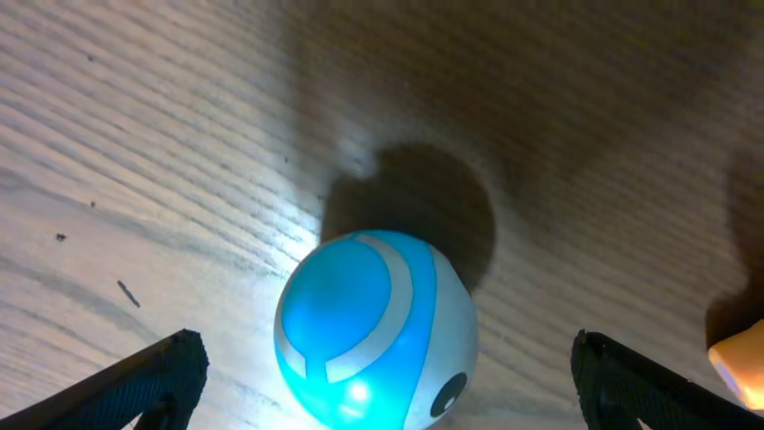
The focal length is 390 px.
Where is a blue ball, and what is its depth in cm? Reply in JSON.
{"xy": [375, 327], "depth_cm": 9.0}
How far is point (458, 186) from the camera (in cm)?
13.0
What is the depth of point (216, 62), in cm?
12.3
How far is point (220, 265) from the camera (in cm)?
15.2
